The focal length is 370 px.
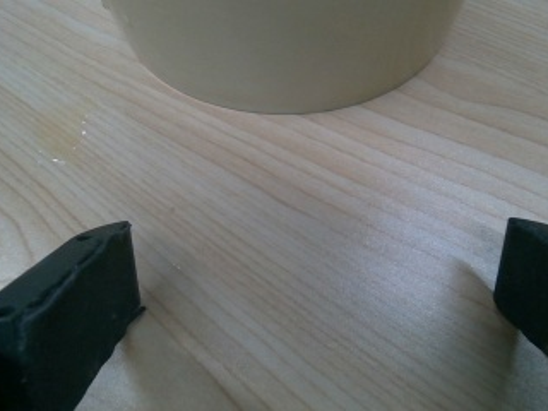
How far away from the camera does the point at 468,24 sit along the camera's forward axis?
0.468ft

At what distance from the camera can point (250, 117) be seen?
0.124m

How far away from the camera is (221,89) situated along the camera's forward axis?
0.390 feet

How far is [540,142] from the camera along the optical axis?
11.7 centimetres

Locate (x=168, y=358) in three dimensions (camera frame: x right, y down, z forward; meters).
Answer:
(-0.026, 0.037, 0.091)

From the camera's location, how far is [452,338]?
9.1cm

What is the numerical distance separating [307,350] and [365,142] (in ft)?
0.215

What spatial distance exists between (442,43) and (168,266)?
0.122 meters

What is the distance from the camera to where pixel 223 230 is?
0.106m

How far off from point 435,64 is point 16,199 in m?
0.146

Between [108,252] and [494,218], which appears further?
[494,218]

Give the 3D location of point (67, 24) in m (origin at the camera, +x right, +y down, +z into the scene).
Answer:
(-0.081, -0.071, 0.148)

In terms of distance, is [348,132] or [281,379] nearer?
[281,379]

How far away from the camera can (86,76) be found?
0.441 ft

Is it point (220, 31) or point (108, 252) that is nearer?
point (108, 252)

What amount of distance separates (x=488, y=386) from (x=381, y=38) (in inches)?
3.69

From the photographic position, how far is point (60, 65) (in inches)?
5.40
